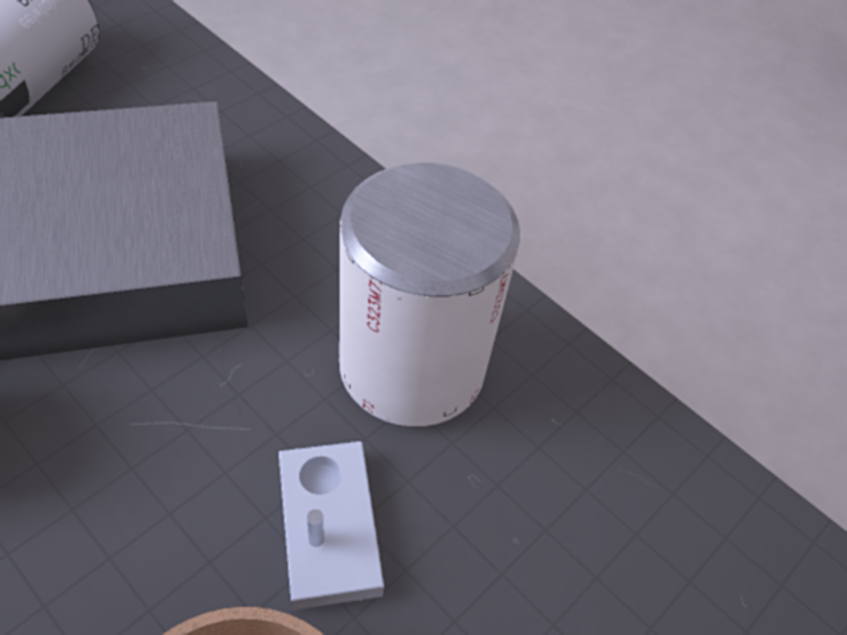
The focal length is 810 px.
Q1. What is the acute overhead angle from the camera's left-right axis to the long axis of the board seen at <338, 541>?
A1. 80 degrees

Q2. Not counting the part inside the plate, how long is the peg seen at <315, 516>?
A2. 0.9 inches

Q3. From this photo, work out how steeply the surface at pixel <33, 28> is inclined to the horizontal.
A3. 52 degrees

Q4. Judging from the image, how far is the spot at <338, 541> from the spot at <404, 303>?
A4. 4.3 inches

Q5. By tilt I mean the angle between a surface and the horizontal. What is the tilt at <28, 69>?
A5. 78 degrees

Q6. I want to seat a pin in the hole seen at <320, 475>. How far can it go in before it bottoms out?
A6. 0.3 inches

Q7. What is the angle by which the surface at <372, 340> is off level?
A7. 90 degrees

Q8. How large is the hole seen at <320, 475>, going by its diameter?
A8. 0.7 inches

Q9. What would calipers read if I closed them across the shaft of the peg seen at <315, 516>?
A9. 0.3 inches

